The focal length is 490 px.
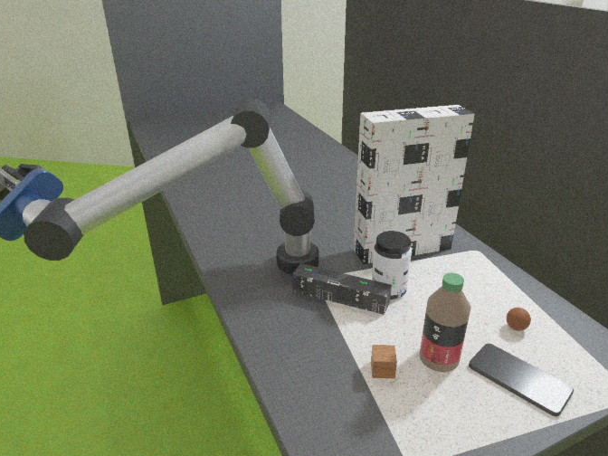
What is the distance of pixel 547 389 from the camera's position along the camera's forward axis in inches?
27.61

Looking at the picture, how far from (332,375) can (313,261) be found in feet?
0.895

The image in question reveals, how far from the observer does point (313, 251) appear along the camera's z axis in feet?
3.212

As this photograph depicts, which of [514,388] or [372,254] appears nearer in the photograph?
[514,388]

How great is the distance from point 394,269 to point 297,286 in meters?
0.184

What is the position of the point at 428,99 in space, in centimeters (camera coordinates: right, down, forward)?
(41.3, -42.3, 159.6)

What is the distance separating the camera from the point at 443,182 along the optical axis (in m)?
0.950

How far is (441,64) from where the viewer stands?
1.499 metres

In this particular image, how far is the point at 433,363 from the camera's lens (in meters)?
0.742

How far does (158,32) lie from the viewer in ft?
5.570

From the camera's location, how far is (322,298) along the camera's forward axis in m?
0.900

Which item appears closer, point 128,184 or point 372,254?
point 128,184

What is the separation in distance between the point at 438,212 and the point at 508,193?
0.487m

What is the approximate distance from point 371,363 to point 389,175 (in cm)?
35.0

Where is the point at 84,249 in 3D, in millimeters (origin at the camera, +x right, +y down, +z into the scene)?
(-1151, 112, 2628)

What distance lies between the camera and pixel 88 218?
2.369 ft

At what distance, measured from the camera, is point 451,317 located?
2.264ft

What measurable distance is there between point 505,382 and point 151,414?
1.360 m

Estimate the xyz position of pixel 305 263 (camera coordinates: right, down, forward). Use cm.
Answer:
(0.4, 7.0, 95.3)

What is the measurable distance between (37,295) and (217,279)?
1.710 meters
